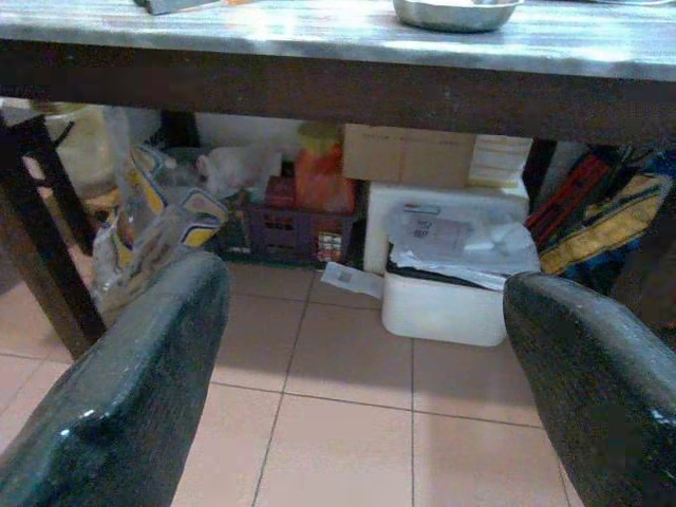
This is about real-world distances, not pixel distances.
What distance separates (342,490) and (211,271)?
2.675 feet

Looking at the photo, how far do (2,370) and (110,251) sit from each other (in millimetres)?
339

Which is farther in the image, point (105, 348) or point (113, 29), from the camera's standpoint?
point (113, 29)

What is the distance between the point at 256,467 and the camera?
0.810m

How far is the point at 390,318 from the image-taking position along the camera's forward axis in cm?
101.7

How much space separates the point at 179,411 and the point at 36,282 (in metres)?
0.880

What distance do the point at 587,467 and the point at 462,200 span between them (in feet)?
3.253

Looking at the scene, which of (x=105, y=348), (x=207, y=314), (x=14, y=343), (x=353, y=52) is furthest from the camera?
(x=14, y=343)

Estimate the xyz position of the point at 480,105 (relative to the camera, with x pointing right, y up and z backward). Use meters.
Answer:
(0.153, 0.166, -0.480)

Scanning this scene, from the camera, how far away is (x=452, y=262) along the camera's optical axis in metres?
0.881

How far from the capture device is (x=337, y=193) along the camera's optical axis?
110.5cm

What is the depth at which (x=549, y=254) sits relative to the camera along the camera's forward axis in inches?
39.99

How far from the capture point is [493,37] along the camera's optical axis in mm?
466

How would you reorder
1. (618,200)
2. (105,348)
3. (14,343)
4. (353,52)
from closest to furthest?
(105,348) → (353,52) → (618,200) → (14,343)

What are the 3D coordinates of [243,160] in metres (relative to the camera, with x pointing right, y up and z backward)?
(-0.264, 0.249, -1.146)

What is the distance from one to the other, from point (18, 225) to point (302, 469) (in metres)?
0.646

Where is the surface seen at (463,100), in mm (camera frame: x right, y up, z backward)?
(134, 170, -480)

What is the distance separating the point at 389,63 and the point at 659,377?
45.7 centimetres

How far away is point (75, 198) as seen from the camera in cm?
113.0

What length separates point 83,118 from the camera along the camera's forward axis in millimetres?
1087

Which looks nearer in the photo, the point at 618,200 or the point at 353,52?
the point at 353,52

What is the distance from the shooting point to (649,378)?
0.200ft
